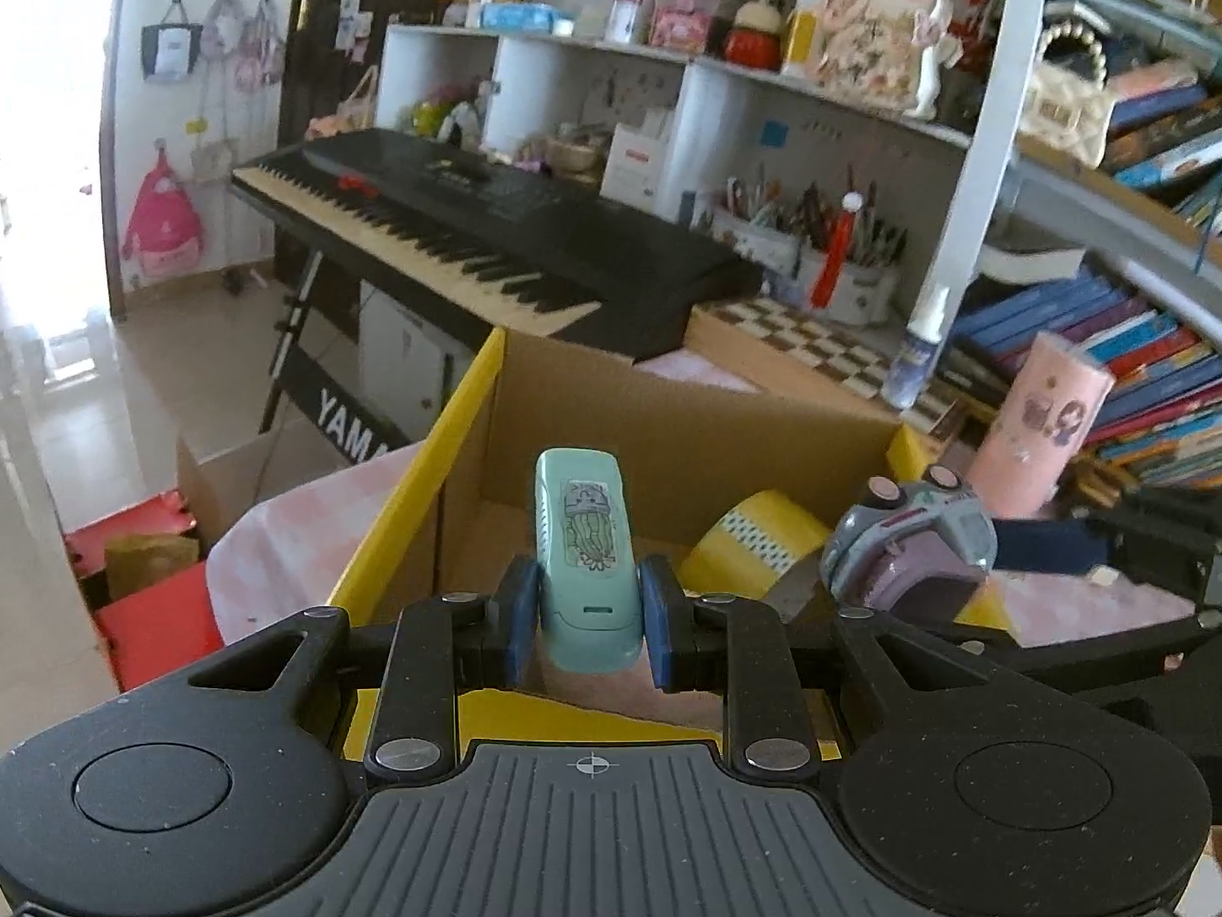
Moving the yellow cardboard box at (x=391, y=553) which way, right or left, would make it more off-centre in the picture?
=> Left
If arms enter from the left and right edges of the photo and the nearer arm always does the grasp, should the right arm take the yellow cardboard box at (x=391, y=553)?
=> No
